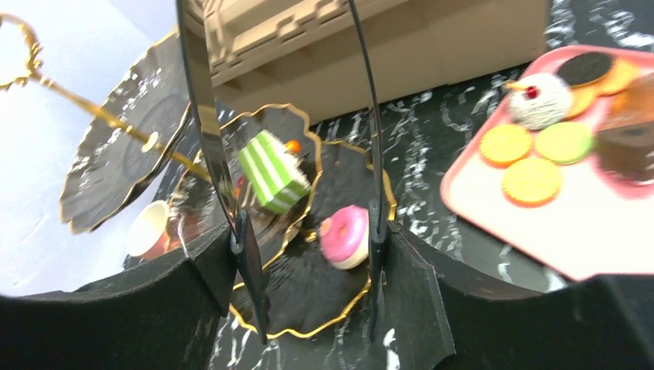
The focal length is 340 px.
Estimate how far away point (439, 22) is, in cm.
33.8
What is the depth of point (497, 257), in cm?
30.8
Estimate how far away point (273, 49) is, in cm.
37.1
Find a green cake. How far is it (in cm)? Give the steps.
Pixel: (275, 176)
Edges: (251, 182), (297, 159)
Size in the image = √((297 − 251)² + (182 − 159)²) = 51 px
Physical size ≈ 4.3 cm
Distance = focal length × physical size / size in the image = 340 × 4.3 / 51 = 28.7 cm
